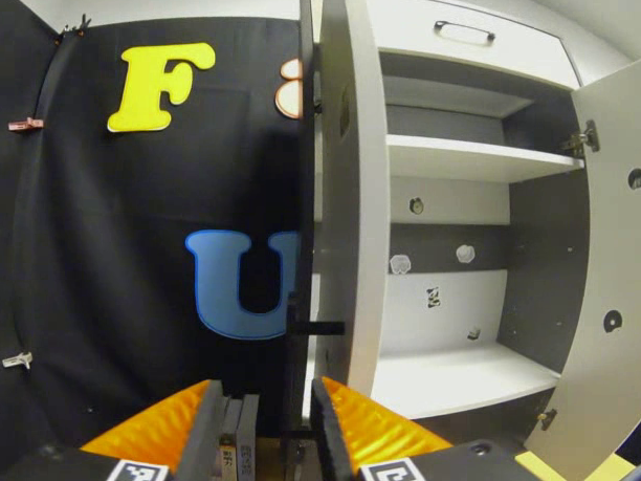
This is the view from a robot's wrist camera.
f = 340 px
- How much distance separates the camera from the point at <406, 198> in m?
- 0.743 m
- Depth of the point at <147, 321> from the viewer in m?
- 0.762 m
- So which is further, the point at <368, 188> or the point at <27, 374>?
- The point at <27, 374>
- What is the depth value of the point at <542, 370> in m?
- 0.548 m
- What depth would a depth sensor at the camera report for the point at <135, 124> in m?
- 0.721 m
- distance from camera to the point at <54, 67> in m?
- 0.617 m
